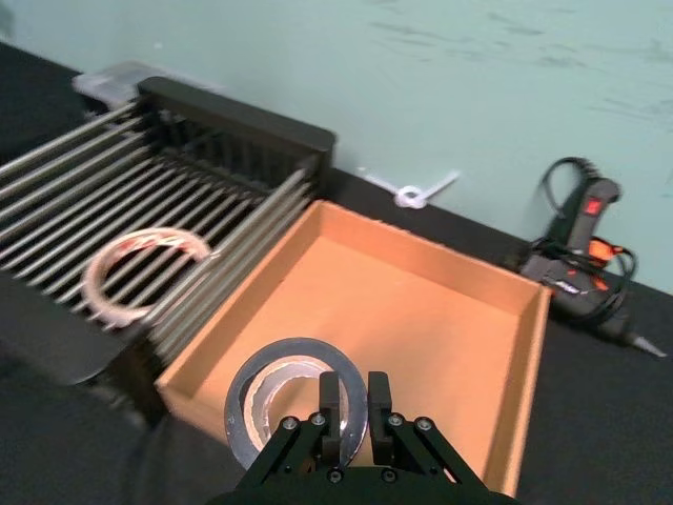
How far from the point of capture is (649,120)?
294 mm

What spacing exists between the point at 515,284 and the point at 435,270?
0.209 ft

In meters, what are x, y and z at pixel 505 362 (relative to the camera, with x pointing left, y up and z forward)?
(-0.124, -0.078, 0.308)

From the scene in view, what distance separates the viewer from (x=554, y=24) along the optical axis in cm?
28.8

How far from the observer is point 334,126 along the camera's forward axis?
17.36 inches

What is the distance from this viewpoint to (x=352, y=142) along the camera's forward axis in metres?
0.441

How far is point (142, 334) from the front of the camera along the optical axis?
0.219m

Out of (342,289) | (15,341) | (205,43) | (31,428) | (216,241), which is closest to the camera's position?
(15,341)

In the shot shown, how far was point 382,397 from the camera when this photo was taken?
0.162 m

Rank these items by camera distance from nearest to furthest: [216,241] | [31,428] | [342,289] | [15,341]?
[15,341], [31,428], [342,289], [216,241]

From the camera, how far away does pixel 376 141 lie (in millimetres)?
425

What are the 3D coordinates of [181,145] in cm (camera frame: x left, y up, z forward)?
(16.7, 12.0, 43.6)

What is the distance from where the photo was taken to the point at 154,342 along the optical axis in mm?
233

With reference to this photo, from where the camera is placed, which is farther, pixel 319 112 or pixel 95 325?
pixel 319 112

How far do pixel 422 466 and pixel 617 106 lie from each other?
0.982ft

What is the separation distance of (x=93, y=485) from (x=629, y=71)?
432 mm

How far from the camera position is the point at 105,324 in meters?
0.294

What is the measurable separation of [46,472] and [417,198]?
363 millimetres

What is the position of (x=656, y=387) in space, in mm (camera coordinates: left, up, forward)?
(-234, -95, 302)

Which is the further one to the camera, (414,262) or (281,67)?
(281,67)

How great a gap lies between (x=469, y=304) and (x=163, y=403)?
0.241 metres

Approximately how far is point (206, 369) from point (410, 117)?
282 millimetres

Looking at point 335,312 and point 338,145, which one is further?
point 338,145
